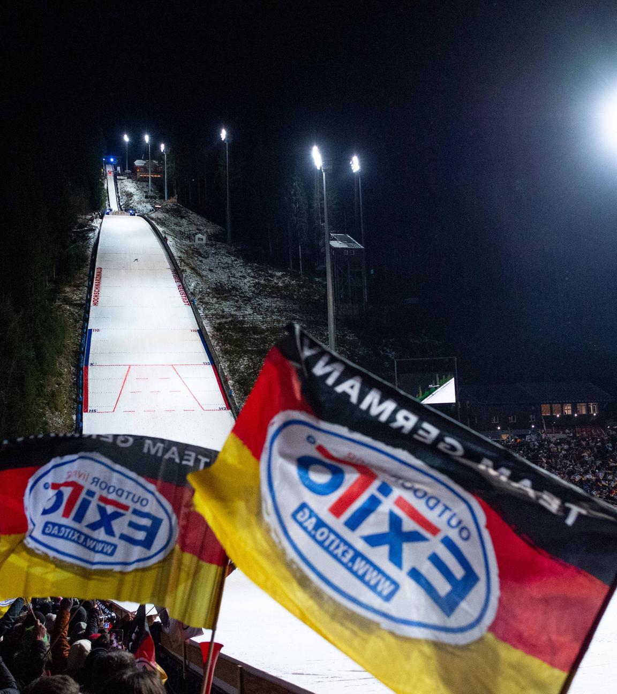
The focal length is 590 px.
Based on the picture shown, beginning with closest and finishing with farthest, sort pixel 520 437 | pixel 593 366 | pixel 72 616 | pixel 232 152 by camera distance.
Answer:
pixel 72 616 → pixel 520 437 → pixel 593 366 → pixel 232 152

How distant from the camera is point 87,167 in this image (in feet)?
209

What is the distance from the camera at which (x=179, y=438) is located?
18984 mm

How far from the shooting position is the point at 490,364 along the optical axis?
1758 inches

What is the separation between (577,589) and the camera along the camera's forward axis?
70.1 inches

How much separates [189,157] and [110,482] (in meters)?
73.5

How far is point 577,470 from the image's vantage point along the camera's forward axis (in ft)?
61.6

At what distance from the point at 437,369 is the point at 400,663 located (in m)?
17.9

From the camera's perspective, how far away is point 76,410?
21.1 metres

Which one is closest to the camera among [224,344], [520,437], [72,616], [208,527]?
[208,527]

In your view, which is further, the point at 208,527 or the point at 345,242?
the point at 345,242

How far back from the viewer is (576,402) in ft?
137

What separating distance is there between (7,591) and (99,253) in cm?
3905

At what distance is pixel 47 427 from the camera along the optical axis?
67.7 feet

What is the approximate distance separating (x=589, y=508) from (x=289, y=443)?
1.04 metres

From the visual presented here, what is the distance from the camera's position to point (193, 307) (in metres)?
30.5

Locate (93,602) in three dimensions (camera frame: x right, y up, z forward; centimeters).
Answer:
(-260, -310, 710)

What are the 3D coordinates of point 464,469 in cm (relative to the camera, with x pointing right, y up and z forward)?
(52, -41, 196)

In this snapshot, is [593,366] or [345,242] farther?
[593,366]

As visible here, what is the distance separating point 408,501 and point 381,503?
10cm

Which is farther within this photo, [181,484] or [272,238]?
[272,238]

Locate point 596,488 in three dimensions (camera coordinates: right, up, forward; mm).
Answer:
(7922, -3891, 16109)

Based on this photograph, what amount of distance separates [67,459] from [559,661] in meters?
3.14
